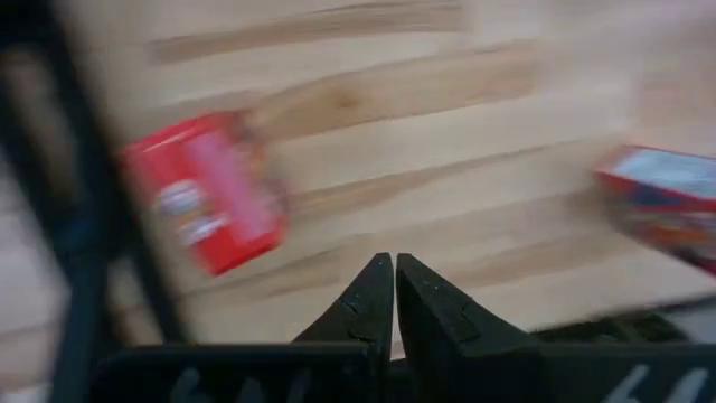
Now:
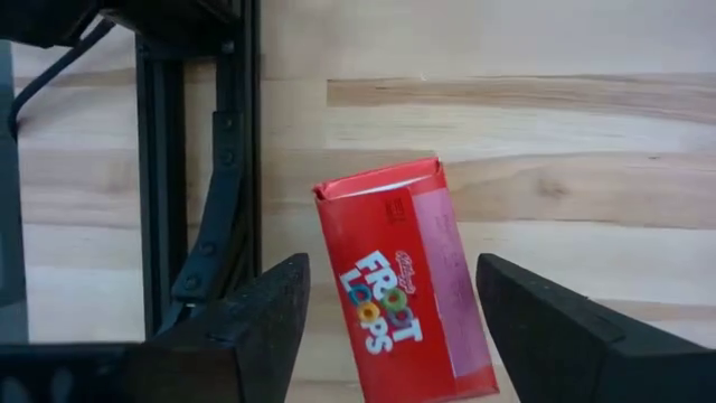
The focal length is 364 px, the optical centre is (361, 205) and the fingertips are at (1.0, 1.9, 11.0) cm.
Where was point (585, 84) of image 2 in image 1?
[355, 12]
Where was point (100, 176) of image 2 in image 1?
out of view
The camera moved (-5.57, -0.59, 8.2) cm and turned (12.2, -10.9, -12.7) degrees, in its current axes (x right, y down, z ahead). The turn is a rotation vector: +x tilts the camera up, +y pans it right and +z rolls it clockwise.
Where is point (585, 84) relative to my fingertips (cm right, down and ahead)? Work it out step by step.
Same point in image 1: (355, 12)
Lens distortion: small
Corrected for the turn = (355, 12) rotated by (-12.2, 10.9, 12.7) degrees = (454, 109)
Disparity in x = 454 - 585 = -131 px
Pixels from centre = 454 - 361 = 93 px
Depth = (focal length · move right - pixels from centre · move ahead) / disparity = (364 · (-5.57) - 93 · 8.2) / (-131) = (-2027.48 - 762.6) / (-131) = -2790.08 / (-131) = 21.3 cm
Right of the camera ≈ 13.3 cm
Down from the camera ≈ -7.1 cm
From the fingertips = (right, down, depth) - fingertips = (13.3, -7.1, 21.3) - (1.0, 1.9, 11.0) = (12.3, -9.0, 10.3) cm
If I closed now, would that point be between the fingertips? no
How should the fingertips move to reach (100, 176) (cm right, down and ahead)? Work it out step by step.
Same point in image 1: out of view, so can't triangulate
Depth by eye ≈ 24.6 cm
Right of the camera ≈ -17.9 cm
Down from the camera ≈ -2.0 cm
From the fingertips = (right, down, depth) - fingertips = (-17.9, -2.0, 24.6) - (1.0, 1.9, 11.0) = (-18.9, -3.9, 13.6) cm
If I closed now, would that point be between the fingertips? no
